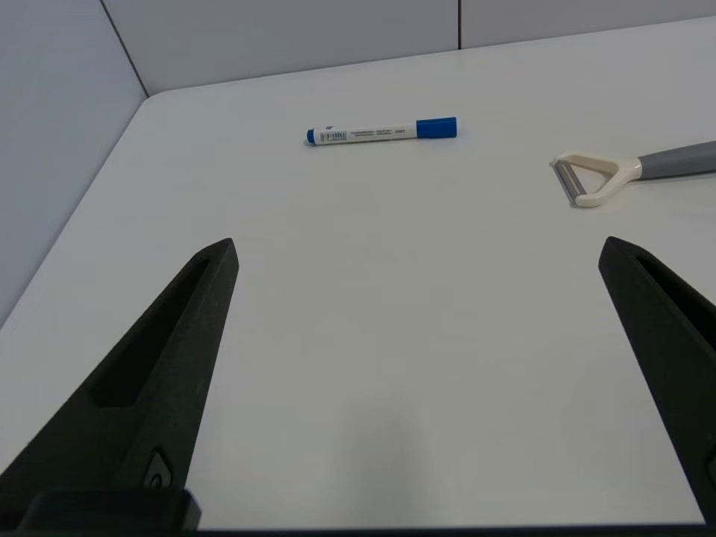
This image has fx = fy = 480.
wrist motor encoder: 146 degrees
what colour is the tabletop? white
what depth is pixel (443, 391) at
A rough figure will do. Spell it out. twenty-eight centimetres
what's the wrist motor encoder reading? 146 degrees
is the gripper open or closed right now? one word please open
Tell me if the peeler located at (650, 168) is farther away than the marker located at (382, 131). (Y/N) N
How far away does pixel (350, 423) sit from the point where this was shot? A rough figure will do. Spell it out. twenty-seven centimetres
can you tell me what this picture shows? a robot gripper's two dark fingers reach over a white table with a blue-capped marker and a peeler with a grey handle on it.
